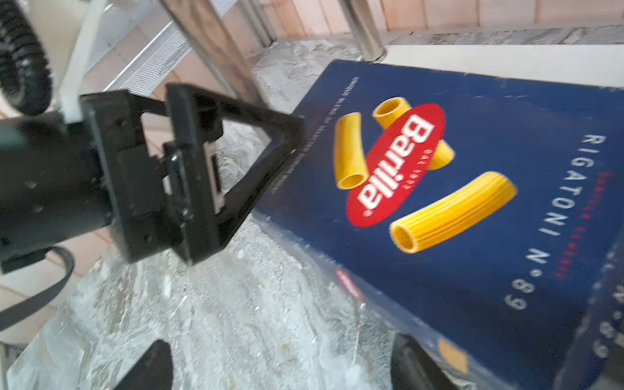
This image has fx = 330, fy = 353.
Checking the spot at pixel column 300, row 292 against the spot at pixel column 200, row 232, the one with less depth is the spot at pixel column 200, row 232.
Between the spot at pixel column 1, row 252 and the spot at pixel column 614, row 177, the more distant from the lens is the spot at pixel column 614, row 177.
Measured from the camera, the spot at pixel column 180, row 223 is 0.127 m away.
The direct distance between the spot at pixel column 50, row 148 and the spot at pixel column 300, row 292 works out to 0.255 m.
